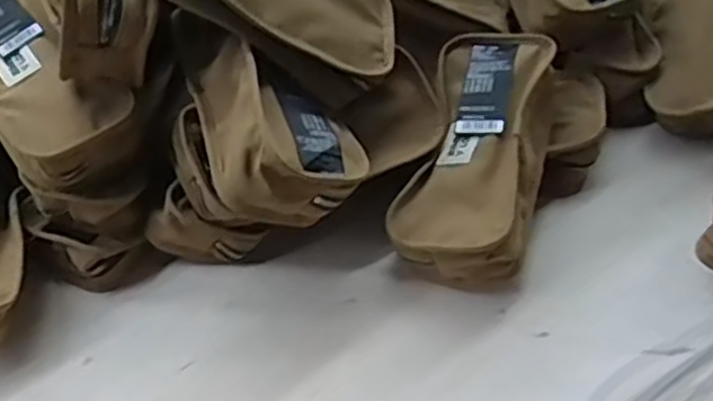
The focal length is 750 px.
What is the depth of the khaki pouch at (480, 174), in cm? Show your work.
Edges: (505, 34), (443, 280)
Real size ≈ 18.6 cm
Size in the image = √((505 - 443)² + (280 - 34)²) = 254 px
Depth = focal length · real size / size in the image = 750 · 18.6 / 254 = 54.9 cm
